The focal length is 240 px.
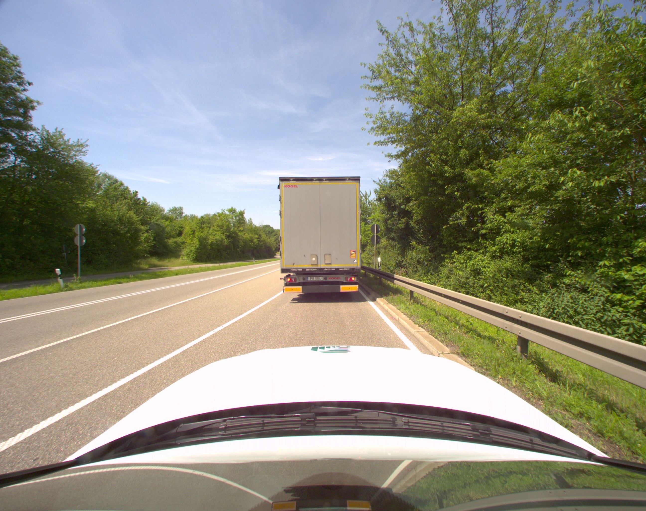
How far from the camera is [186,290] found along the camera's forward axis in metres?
10.8

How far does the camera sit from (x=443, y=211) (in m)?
11.1

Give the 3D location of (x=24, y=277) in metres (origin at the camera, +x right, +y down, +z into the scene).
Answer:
(-19.95, 1.51, 15.90)

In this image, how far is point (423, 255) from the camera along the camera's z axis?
1219 cm

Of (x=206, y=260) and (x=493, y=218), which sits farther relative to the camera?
(x=206, y=260)

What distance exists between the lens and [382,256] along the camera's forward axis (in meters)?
18.9

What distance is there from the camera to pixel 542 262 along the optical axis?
222 inches

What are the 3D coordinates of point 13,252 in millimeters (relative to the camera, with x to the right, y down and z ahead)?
(-20726, -132, 15938)

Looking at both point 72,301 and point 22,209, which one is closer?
point 72,301

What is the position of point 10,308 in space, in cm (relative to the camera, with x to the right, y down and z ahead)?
(-981, 165, 747)

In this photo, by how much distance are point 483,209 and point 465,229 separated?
2.21 meters

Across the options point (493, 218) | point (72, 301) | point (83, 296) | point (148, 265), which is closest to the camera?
point (493, 218)

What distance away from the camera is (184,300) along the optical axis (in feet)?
27.2

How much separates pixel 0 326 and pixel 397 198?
15209 millimetres

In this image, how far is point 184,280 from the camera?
51.6 feet

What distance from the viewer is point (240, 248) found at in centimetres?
6302

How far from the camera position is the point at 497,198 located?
24.8 feet

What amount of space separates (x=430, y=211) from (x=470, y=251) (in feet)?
8.30

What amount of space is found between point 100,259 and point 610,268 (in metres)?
32.0

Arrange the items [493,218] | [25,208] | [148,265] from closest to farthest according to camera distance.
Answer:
[493,218] → [25,208] → [148,265]

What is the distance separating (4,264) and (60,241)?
5.33 m

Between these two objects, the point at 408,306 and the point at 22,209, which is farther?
the point at 22,209

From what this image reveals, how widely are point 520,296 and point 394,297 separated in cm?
310
